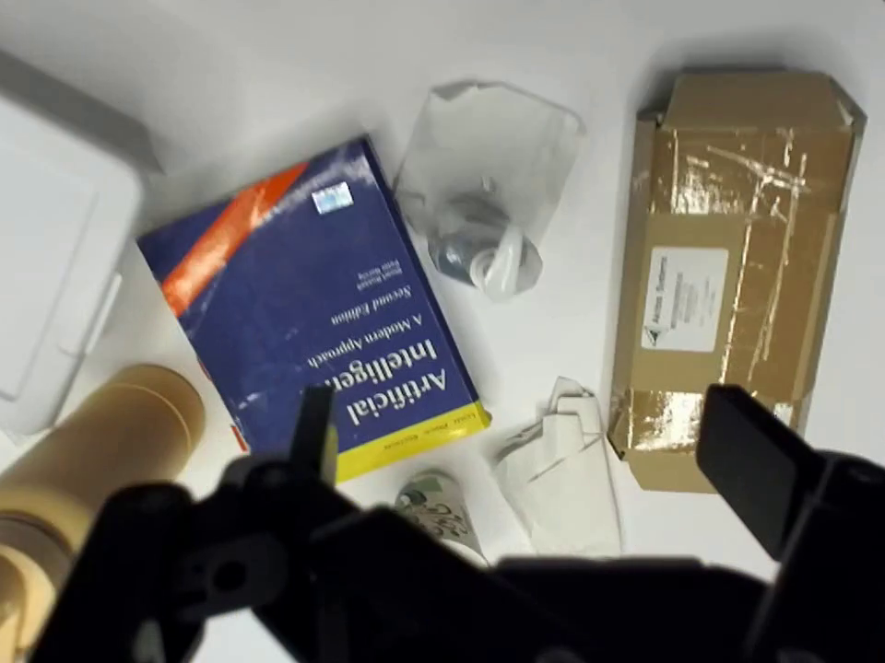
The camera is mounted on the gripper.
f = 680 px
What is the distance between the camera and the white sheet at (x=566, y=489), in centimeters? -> 59.2 centimeters
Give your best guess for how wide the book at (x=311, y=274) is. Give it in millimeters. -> 184 millimeters
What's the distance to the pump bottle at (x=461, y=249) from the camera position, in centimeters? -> 47.2 centimeters
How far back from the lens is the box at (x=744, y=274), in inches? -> 18.4 inches
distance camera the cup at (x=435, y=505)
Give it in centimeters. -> 53.2 centimeters
